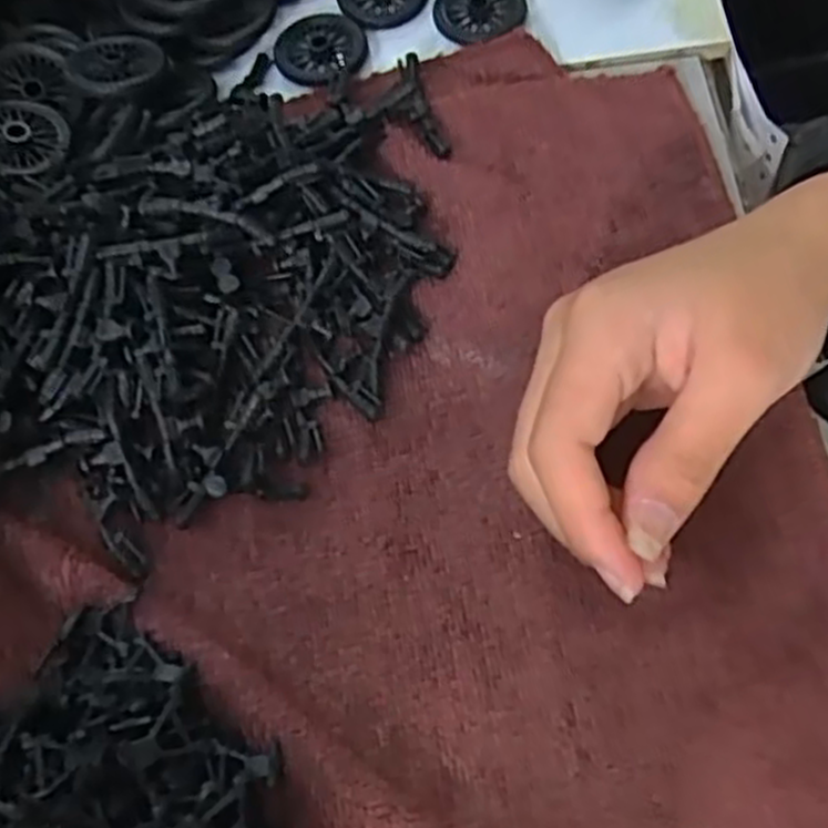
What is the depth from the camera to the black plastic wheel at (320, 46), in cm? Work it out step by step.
Opposite edges: (272, 51), (369, 51)
Real span across the view ~ 4.0 cm
Span in the image = 369 - 272 = 97 px
Focal length ~ 880 px
Distance = focal length * real span / span in the image = 880 * 4.0 / 97 = 36.3 cm
